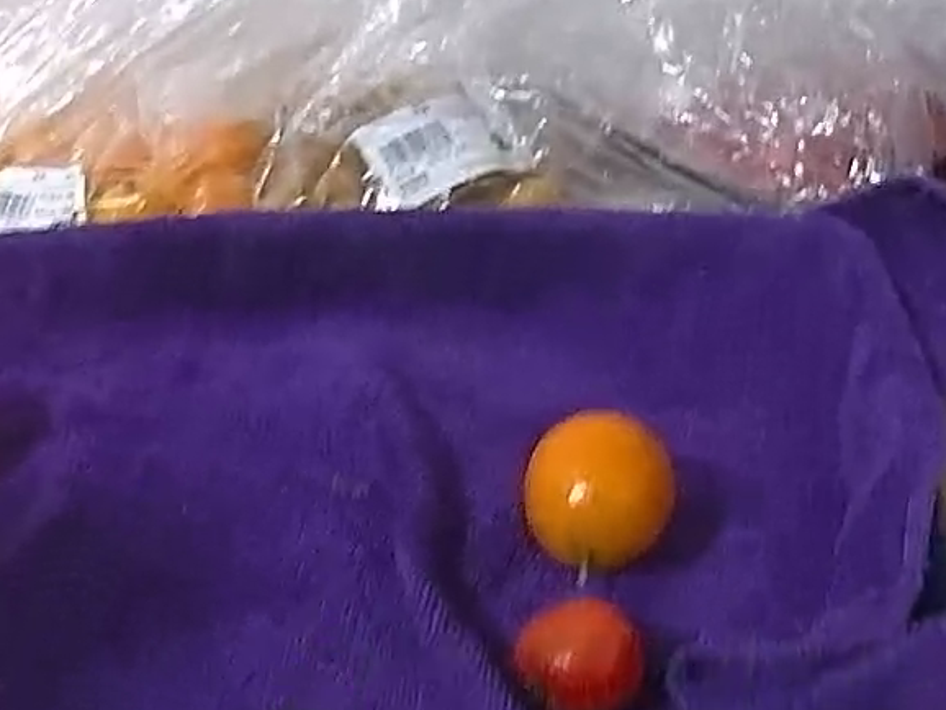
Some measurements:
is the orange at (601, 488) over 7 centimeters wide
A) No
B) Yes
=> A
Which of these is closer to the viewer: the small red fruit at (581, 650) or the purple towel?
A) the purple towel
B) the small red fruit
=> B
How far away does the orange at (601, 488) sit from the point where this was shot?
A) 20.2 centimeters
B) 10.0 centimeters
C) 4.9 centimeters
D) 41.2 centimeters
=> A
Estimate the true distance between the small red fruit at (581, 650) and the orange at (601, 488).
A) 13.3 centimeters
B) 3.8 centimeters
C) 7.1 centimeters
=> B
